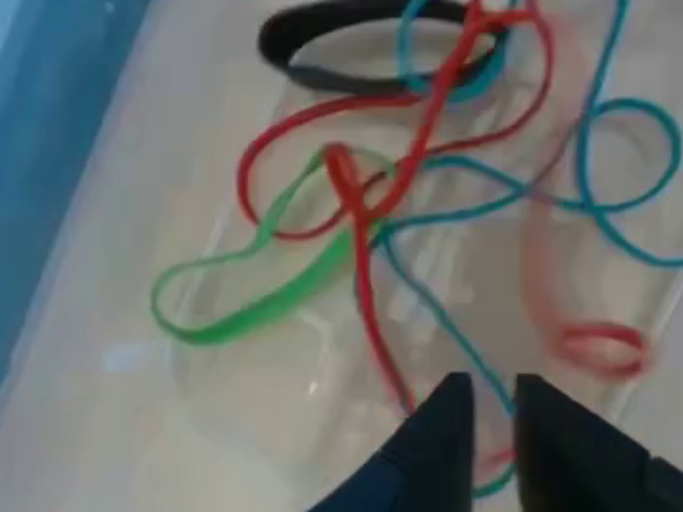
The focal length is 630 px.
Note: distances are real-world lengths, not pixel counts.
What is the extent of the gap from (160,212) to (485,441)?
10.6cm

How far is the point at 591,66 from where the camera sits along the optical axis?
0.485 ft

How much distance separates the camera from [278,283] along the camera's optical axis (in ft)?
0.551

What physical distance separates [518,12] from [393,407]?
10.3 centimetres

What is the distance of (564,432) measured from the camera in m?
0.076

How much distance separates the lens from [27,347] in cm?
19.0

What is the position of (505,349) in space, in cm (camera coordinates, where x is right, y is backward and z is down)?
(4.1, -15.2, 2.3)

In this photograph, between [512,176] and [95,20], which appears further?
[95,20]

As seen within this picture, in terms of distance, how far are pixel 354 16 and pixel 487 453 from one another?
0.110m

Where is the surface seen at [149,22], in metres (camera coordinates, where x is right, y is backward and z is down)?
(-0.052, -0.181, -0.064)

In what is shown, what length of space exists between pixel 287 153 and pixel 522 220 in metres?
0.063

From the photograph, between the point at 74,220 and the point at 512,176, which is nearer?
the point at 512,176

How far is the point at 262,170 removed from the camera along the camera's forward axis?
0.557 ft

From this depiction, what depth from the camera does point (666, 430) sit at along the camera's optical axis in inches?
5.56

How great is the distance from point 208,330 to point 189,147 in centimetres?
5.0

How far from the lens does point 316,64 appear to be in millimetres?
166

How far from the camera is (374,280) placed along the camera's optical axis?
0.528 feet

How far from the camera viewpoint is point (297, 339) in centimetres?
16.6

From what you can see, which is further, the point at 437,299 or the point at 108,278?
the point at 108,278

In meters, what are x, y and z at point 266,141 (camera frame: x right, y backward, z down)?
(-0.019, -0.168, -0.030)
